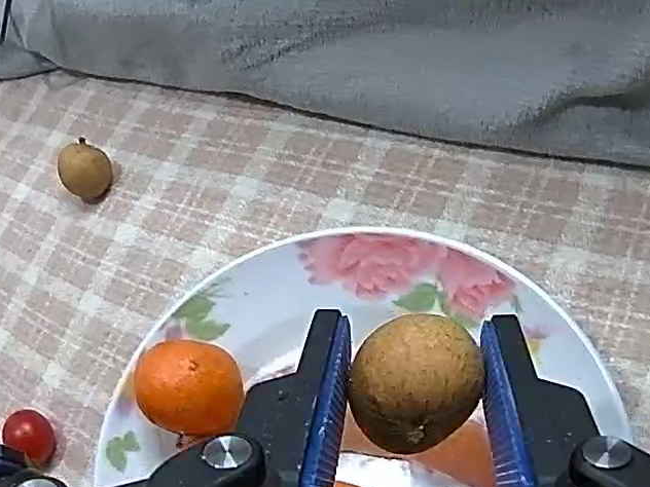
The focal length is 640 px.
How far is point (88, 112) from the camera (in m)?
0.339
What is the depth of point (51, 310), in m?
0.270
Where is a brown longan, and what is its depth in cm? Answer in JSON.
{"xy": [416, 382], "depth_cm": 10.6}
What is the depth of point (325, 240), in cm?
21.8
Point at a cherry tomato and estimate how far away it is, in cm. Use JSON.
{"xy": [30, 436], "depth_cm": 21.7}
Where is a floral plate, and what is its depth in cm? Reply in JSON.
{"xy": [568, 346], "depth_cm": 18.0}
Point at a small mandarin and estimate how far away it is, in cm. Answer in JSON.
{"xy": [189, 387], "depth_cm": 17.8}
